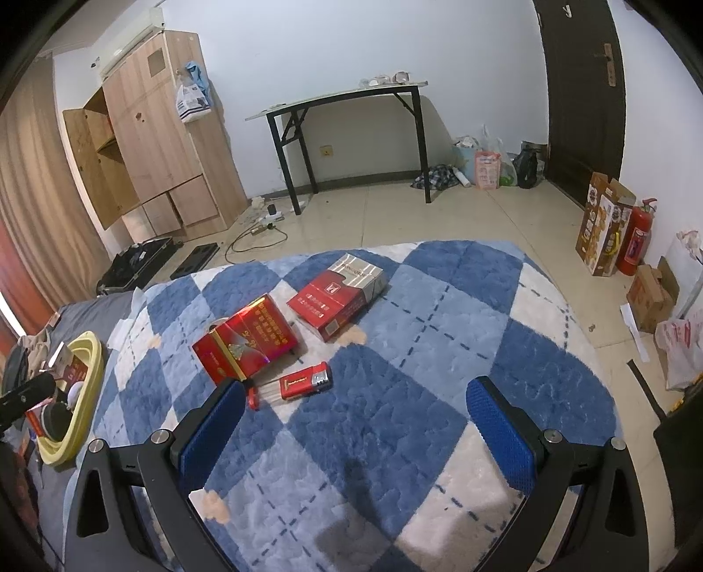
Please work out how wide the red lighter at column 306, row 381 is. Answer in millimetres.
22 mm
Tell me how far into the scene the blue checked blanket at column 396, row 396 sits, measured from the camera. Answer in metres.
0.195 m
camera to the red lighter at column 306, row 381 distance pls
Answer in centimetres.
21.4 cm
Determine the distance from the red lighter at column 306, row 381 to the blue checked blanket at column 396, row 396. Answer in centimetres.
7.4 cm
